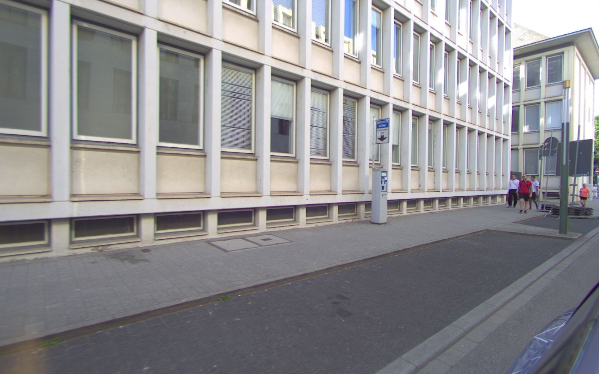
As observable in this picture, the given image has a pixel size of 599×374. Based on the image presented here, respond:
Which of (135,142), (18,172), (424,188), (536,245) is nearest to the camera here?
(18,172)

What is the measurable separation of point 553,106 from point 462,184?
15.0 m

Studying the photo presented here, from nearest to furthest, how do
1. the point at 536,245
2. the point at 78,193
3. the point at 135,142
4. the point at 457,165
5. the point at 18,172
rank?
the point at 18,172, the point at 78,193, the point at 135,142, the point at 536,245, the point at 457,165

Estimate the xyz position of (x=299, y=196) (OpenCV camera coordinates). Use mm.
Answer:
(116, 326, 8062)

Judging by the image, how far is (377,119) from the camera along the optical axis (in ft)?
31.3

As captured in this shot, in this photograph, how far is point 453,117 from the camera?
13.8 meters

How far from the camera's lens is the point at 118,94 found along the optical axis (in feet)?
18.7

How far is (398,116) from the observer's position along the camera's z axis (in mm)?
11571

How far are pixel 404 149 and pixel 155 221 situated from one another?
29.6 feet

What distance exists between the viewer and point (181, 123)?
21.1 ft

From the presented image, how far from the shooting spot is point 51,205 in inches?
188

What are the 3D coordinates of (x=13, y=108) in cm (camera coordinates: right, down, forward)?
(-433, -110, 475)

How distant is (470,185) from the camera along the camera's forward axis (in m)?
15.7

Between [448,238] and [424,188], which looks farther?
[424,188]

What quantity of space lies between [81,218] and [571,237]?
38.8 ft

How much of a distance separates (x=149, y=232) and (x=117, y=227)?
55 centimetres

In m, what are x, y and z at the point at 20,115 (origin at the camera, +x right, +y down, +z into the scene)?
(-4.26, -1.02, 4.80)

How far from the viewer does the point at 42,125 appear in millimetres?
4899

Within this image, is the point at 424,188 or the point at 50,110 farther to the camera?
the point at 424,188

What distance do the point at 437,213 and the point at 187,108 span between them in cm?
1028

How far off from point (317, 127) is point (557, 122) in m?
23.7

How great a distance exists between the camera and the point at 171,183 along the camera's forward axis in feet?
20.3

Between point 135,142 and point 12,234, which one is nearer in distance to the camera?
point 12,234
